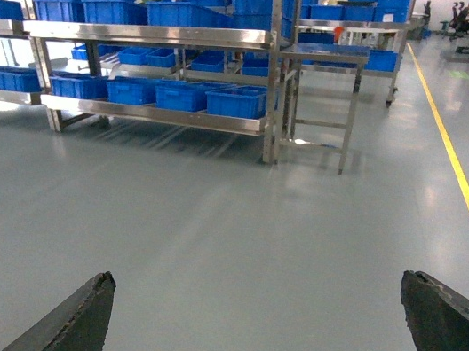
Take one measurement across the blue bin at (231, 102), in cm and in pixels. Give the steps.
True span: about 40.8 cm
Endpoints: (207, 102), (266, 102)
Span in the image = 266 - 207 = 59 px
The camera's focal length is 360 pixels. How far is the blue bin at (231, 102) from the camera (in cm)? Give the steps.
Depth = focal length * true span / span in the image = 360 * 40.8 / 59 = 248.9 cm
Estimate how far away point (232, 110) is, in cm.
237.9
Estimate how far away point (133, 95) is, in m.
2.671
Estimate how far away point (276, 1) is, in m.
2.076
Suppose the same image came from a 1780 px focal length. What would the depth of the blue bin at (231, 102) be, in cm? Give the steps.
Depth = focal length * true span / span in the image = 1780 * 40.8 / 59 = 1230.9 cm
